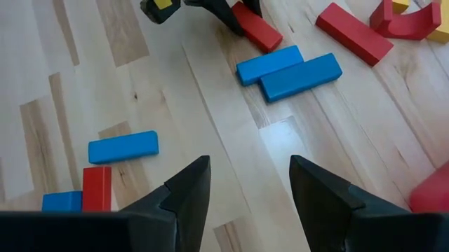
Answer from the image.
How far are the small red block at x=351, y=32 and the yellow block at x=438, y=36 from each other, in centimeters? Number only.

10.1

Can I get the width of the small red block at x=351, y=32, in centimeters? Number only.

3.3

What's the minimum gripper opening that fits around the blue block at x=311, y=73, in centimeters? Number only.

3.0

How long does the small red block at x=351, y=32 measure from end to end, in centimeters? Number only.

8.8

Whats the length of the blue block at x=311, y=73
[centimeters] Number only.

9.1

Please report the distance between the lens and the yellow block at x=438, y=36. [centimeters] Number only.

26.6

